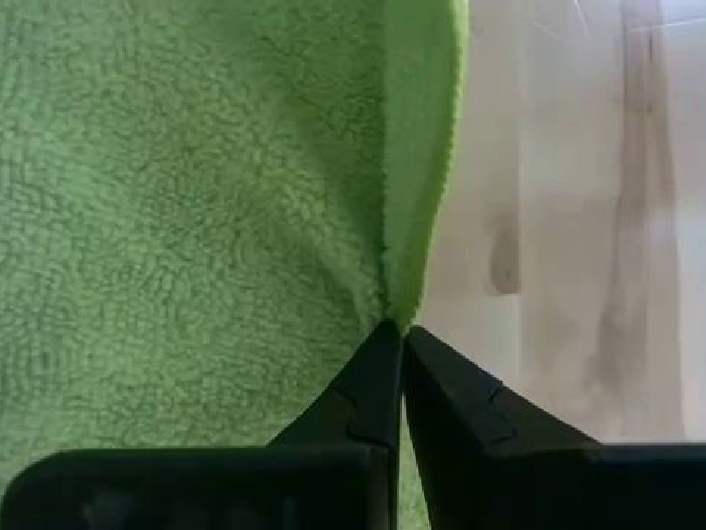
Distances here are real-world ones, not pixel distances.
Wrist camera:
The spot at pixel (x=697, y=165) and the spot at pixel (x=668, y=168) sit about 12 millimeters from each other.
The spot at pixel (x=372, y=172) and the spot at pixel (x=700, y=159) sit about 105 millimeters from each other.
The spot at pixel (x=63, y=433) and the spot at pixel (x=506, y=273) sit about 108 millimeters from each other.
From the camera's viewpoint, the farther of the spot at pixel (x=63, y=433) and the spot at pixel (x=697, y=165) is the spot at pixel (x=697, y=165).
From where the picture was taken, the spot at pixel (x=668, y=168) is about 137 millimeters away.
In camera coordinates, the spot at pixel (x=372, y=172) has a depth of 110 millimeters.
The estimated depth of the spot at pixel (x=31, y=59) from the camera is 92 millimeters.
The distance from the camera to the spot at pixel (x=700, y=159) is 140 millimeters.
